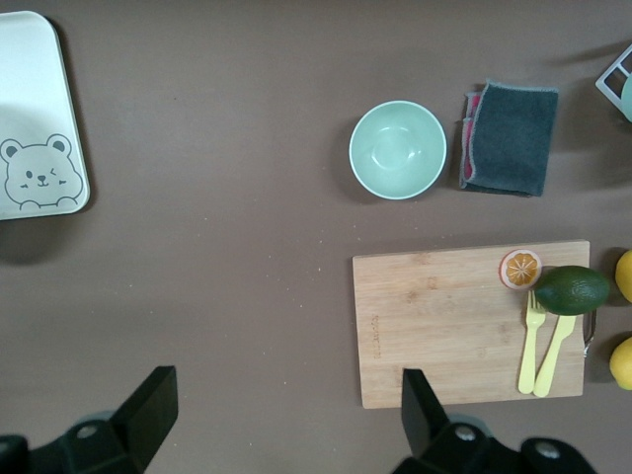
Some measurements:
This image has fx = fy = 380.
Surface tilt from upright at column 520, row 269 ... 89°
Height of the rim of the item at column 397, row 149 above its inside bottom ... 4.0 cm
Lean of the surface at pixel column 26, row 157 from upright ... 89°
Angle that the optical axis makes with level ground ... 80°
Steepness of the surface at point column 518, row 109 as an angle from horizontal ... 5°
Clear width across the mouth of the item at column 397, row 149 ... 11.0 cm
